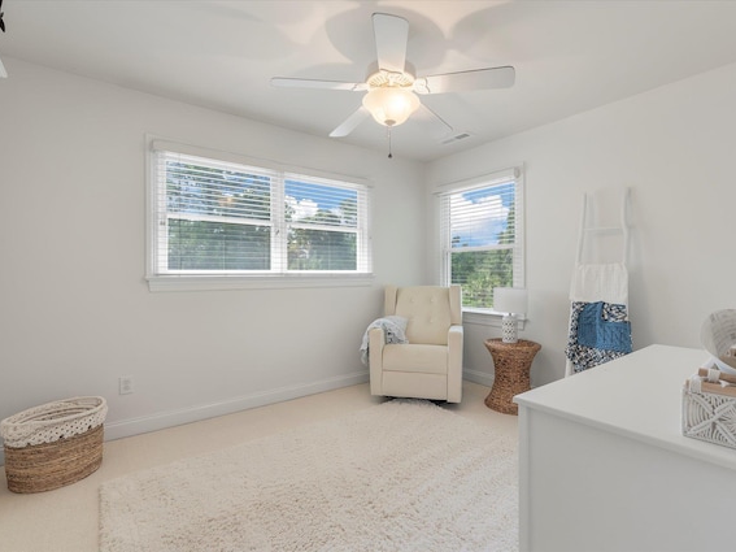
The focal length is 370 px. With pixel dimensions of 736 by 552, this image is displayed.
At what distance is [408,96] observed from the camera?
1.94 metres

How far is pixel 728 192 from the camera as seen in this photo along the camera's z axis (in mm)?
2339

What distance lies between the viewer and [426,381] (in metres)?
3.06

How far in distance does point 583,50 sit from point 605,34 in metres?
0.14

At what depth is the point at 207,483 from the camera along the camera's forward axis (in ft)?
6.56

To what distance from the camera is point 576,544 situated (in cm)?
88

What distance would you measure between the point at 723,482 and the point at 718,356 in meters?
0.29

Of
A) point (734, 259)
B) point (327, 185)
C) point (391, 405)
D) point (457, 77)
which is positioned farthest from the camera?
point (327, 185)

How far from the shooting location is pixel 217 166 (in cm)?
303

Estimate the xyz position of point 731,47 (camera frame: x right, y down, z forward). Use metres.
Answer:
(2.09, -1.31, 2.14)

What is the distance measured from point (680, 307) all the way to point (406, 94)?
234 centimetres

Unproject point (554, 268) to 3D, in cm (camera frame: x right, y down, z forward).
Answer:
(162, -7, 322)

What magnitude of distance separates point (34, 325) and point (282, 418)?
173 cm

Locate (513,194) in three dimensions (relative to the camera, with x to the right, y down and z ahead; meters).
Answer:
(1.39, -0.78, 3.57)

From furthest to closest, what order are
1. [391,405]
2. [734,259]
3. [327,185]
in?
[327,185]
[391,405]
[734,259]

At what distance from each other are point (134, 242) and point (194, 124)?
1018mm

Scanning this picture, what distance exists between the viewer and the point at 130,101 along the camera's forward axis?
2625 millimetres

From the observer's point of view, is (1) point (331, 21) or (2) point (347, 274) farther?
(2) point (347, 274)

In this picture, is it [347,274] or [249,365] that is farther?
[347,274]

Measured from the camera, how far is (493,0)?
5.78ft

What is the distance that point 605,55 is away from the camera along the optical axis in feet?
7.25

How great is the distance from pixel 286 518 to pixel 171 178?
2.45 m

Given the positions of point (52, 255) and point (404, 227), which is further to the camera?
point (404, 227)
